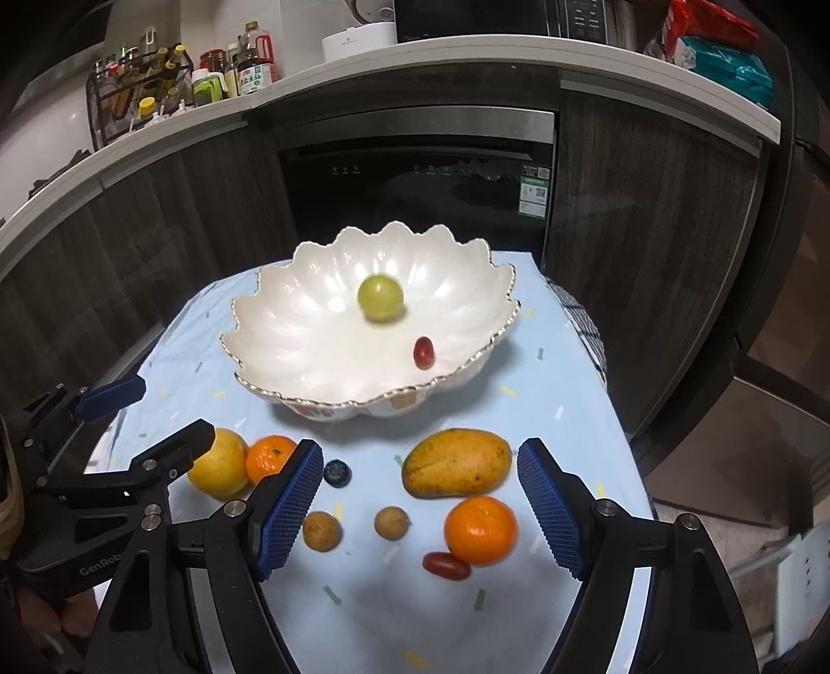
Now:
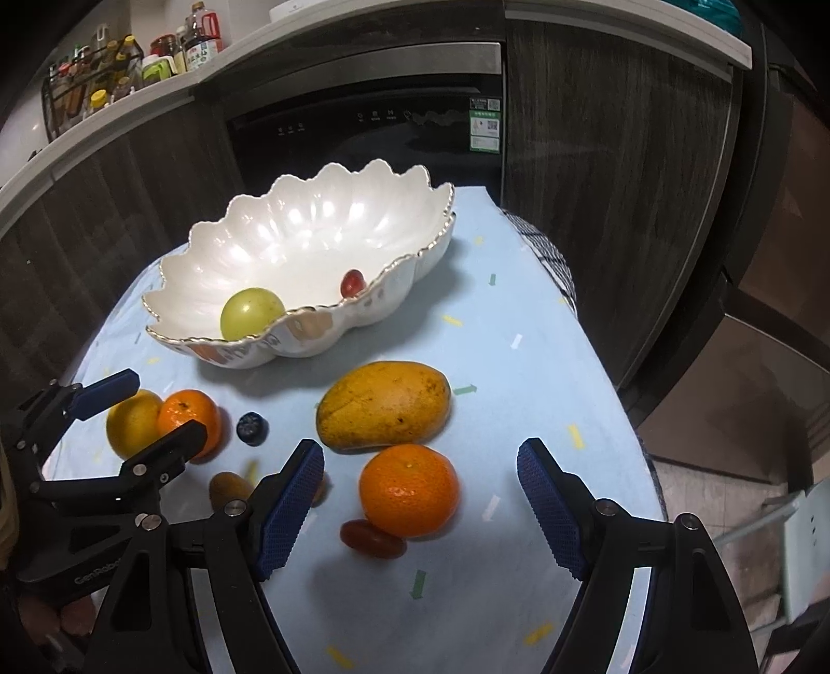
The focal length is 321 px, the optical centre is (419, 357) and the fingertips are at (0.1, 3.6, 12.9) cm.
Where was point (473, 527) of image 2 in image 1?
[522, 557]
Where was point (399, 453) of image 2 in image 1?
[478, 504]
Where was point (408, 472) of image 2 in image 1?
[483, 517]
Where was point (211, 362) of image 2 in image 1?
[303, 414]
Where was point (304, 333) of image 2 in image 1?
[400, 404]
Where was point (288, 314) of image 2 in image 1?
[394, 393]
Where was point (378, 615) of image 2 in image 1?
[448, 623]
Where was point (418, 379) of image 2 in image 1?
[491, 447]
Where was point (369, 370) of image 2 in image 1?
[451, 436]
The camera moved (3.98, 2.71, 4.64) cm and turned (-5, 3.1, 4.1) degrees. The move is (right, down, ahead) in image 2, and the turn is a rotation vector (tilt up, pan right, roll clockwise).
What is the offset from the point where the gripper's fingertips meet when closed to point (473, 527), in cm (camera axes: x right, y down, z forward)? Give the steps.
Same point in image 1: (522, 557)
Lens distortion: too large to triangulate
Depth by eye ~ 14.1 cm
Right of the camera ~ 2.7 cm
Down from the camera ~ 8.4 cm
From the fingertips = (right, down, depth) - fingertips = (2.7, 8.4, 14.1) - (0.1, 3.6, 12.9) = (2.6, 4.8, 1.2) cm
Is that point where the fingertips would close? no
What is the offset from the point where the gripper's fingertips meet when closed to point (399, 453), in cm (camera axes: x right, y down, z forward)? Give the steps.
Same point in image 1: (478, 504)
Lens distortion: too large to triangulate
Depth by eye ~ 13.8 cm
Right of the camera ~ -0.9 cm
Down from the camera ~ 4.3 cm
From the fingertips = (right, down, depth) - fingertips = (-0.9, 4.3, 13.8) - (0.1, 3.6, 12.9) = (-1.0, 0.7, 0.9) cm
Is that point where the fingertips would close? maybe
